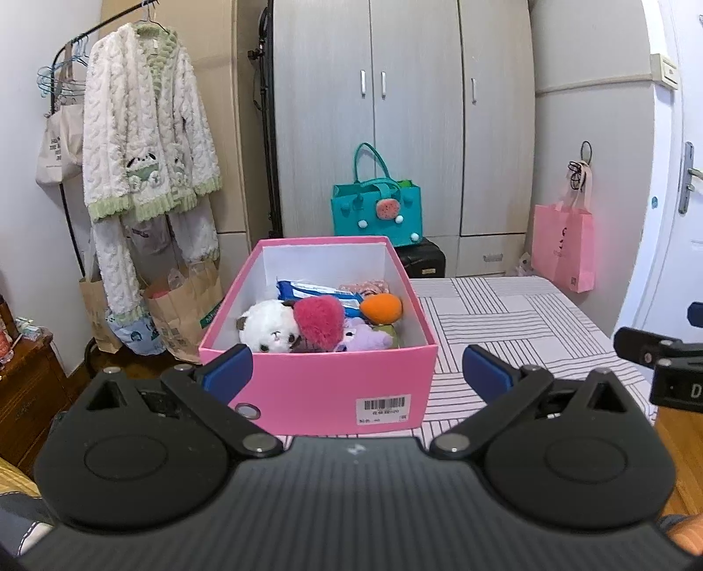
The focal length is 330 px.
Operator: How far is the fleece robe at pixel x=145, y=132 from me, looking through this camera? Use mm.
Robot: About 773 millimeters from the camera.
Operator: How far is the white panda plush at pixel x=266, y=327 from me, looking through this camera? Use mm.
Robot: About 354 millimeters from the camera.
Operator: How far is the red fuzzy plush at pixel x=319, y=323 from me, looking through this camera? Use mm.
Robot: About 355 millimeters from the camera.
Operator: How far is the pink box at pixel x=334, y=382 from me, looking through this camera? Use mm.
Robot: About 268 millimeters from the camera.
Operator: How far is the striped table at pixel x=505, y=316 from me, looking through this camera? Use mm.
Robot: About 499 millimeters from the camera.
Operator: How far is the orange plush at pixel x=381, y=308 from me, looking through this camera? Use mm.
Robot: About 403 millimeters from the camera.
